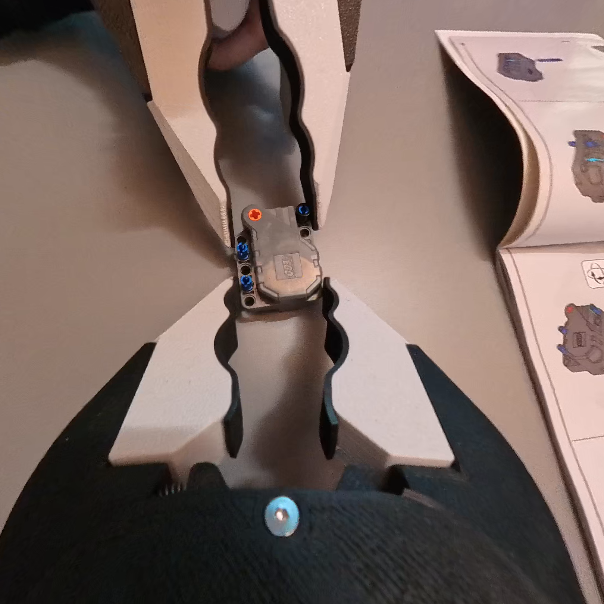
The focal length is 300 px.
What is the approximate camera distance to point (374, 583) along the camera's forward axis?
0.04 metres

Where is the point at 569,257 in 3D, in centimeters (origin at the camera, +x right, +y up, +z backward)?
(14.9, 2.5, -18.2)

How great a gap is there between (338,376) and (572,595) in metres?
0.05

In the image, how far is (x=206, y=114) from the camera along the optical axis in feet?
0.38

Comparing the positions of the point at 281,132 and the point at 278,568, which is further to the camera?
the point at 281,132

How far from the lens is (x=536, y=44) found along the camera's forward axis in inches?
8.91

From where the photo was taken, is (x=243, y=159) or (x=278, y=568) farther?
(x=243, y=159)

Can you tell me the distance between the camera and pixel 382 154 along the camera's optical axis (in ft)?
0.64

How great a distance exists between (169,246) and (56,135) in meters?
0.10

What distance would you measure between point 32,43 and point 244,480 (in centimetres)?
29.5

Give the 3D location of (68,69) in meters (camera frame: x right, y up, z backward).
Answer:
(-0.151, 0.149, -0.184)

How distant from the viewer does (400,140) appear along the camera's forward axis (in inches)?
7.81

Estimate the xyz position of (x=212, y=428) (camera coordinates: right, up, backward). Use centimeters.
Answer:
(-2.1, -2.8, -6.6)

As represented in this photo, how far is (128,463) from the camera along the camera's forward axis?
5.8 cm

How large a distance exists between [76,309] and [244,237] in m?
0.09

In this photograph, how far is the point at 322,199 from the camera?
0.14 metres

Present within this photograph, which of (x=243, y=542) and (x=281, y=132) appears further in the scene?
(x=281, y=132)

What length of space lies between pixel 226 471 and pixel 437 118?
0.24 meters

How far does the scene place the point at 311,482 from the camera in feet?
0.45

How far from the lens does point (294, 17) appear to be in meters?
0.11

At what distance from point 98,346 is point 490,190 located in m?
0.24
